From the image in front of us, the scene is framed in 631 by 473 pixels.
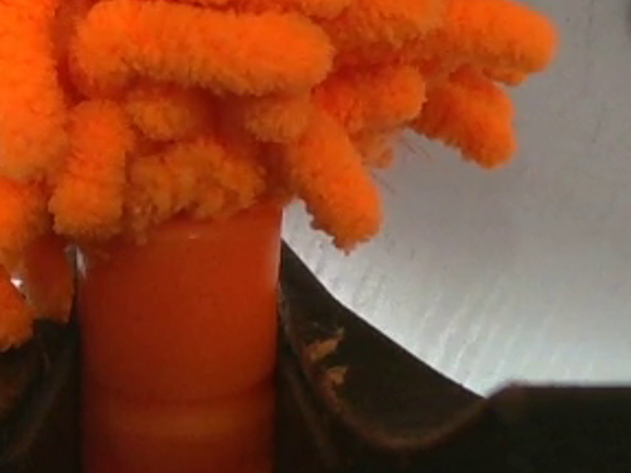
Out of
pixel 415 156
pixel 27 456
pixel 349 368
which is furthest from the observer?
pixel 415 156

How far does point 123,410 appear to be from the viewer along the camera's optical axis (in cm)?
9.8

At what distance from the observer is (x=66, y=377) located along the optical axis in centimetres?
9.0

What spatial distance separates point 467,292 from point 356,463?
0.518 ft

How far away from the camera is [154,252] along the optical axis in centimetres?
9.1

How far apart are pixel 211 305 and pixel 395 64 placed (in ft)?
0.10

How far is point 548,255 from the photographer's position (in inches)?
8.52

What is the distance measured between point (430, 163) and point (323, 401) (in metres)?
0.13

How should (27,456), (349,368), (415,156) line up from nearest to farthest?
(27,456) < (349,368) < (415,156)

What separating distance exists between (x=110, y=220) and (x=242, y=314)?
2.1 centimetres

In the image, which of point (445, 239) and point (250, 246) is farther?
point (445, 239)

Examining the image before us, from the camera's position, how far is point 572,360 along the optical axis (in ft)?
0.74

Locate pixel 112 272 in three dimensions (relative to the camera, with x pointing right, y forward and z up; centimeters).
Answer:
(-2.2, 9.2, -0.4)

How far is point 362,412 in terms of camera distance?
78 millimetres

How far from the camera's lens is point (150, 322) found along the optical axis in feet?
0.31

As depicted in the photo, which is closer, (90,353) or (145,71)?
(145,71)

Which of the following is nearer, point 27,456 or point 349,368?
point 27,456

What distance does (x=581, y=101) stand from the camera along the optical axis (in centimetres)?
20.6

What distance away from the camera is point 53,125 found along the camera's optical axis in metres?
0.08

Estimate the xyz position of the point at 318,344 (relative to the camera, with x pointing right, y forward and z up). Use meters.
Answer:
(0.000, 0.097, -0.012)

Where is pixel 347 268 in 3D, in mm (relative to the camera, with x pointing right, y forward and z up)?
(7, 209, -7)

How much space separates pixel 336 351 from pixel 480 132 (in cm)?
3.0

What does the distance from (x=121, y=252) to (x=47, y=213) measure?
11 mm
